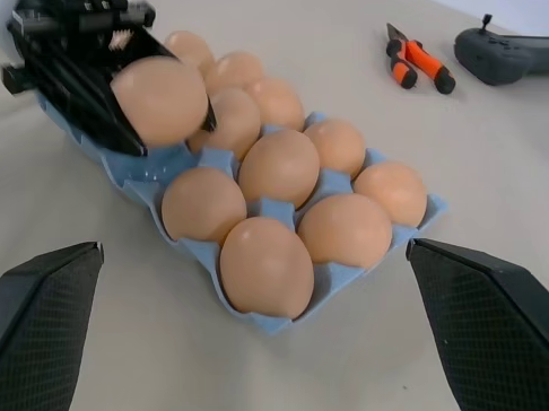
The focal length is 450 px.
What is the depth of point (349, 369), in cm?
20.0
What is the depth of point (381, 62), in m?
0.468
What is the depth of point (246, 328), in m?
0.210
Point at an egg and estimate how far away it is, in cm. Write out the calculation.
Location: (266, 264)
Endpoints: (219, 260), (313, 273)
Size in pixels = √((313 - 219)² + (273 - 260)²) = 95 px
Real size ≈ 4.1 cm
Distance from the camera = focal length × real size / size in pixels = 450 × 4.1 / 95 = 19.4 cm
